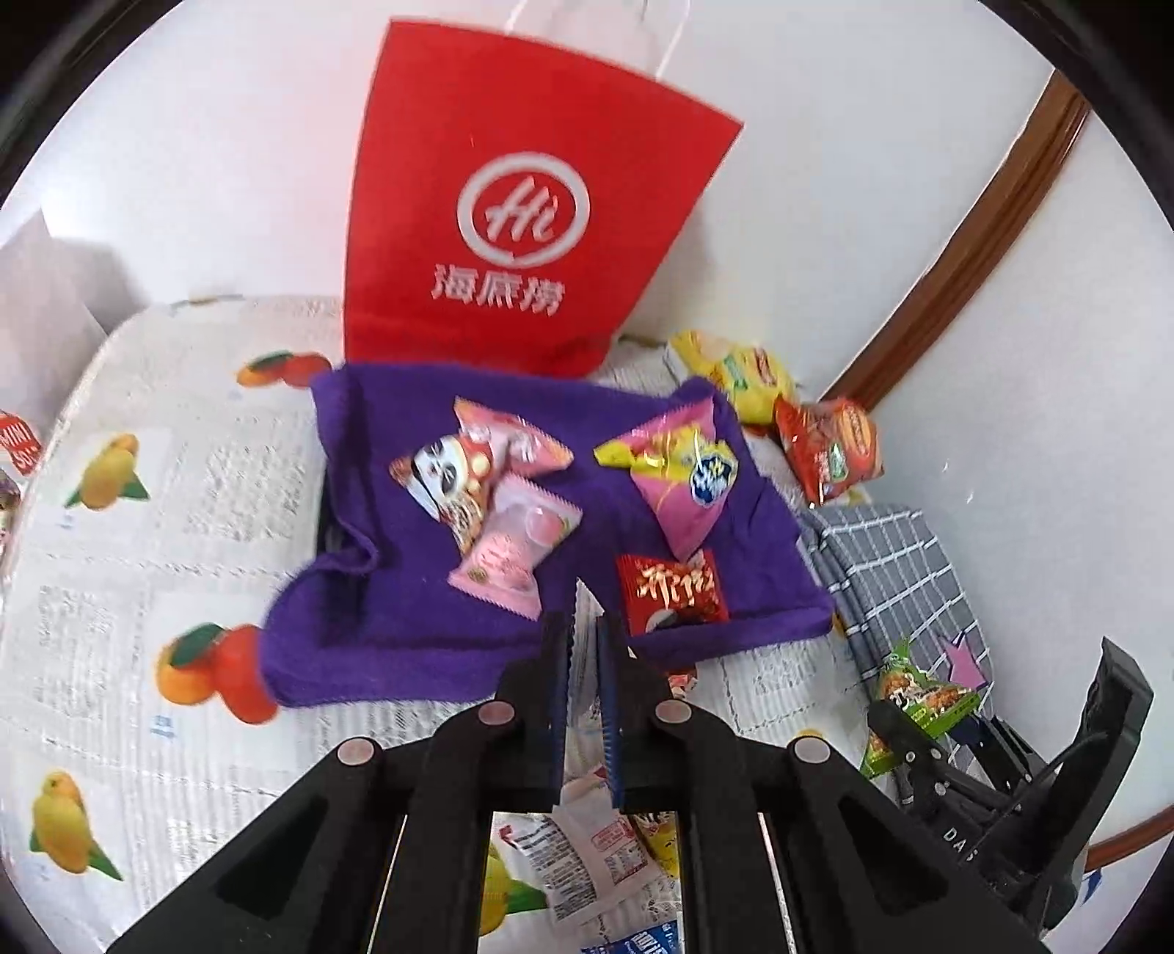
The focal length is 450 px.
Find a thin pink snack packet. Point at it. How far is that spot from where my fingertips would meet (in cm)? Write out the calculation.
Where the fingertips would meet: pixel (576, 628), depth ≈ 13.1 cm
Thin pink snack packet: pixel (527, 521), depth ≈ 26.1 cm
Ahead = object depth - fingertip depth = 26.1 - 13.1 = 13.0 cm
Right of the fingertips ≈ -2.8 cm
Down from the fingertips ≈ -2.9 cm
Distance = √(ahead² + right² + down²) = √(13.0² + (-2.8)² + (-2.9)²) = 13.6 cm
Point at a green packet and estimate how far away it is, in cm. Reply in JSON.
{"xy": [935, 704], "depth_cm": 15.3}
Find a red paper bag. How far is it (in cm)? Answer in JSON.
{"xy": [527, 180], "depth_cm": 22.1}
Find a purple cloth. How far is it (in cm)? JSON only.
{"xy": [373, 621], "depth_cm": 21.7}
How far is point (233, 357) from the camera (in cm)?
28.2
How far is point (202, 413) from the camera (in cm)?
24.4
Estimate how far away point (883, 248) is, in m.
0.410
